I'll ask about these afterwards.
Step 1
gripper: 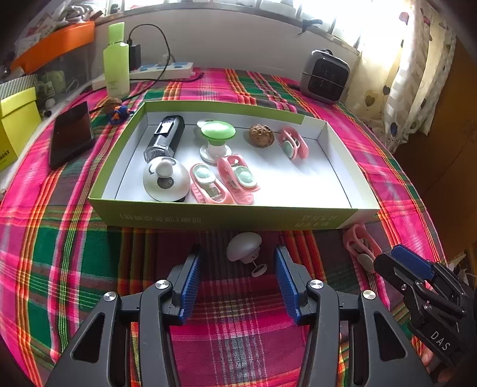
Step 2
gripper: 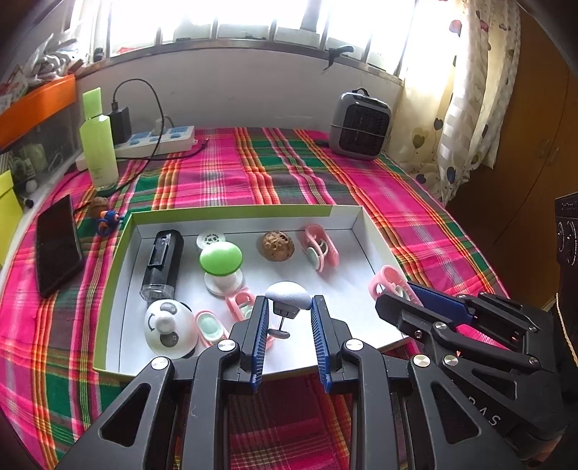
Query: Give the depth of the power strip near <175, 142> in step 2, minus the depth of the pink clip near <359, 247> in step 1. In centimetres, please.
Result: 18.0 centimetres
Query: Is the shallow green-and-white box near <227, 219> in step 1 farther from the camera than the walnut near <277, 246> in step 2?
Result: No
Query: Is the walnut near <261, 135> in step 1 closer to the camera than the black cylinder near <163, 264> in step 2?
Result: No
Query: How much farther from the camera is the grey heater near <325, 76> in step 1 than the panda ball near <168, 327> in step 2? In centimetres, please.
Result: 19.9 centimetres
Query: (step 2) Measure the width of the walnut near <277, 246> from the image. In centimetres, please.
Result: About 3.1 centimetres
